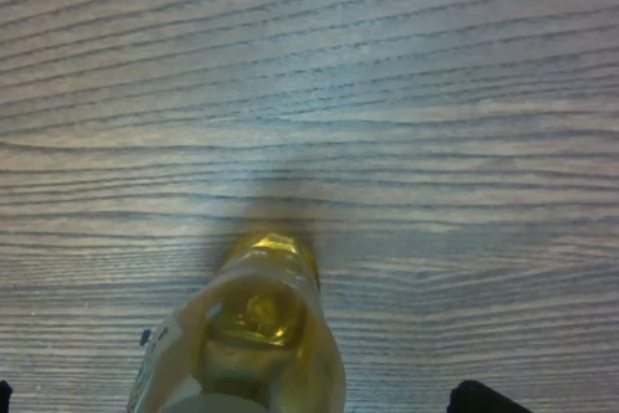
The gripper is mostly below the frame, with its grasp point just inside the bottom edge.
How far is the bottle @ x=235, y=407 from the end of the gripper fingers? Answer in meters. roughly 0.020 meters
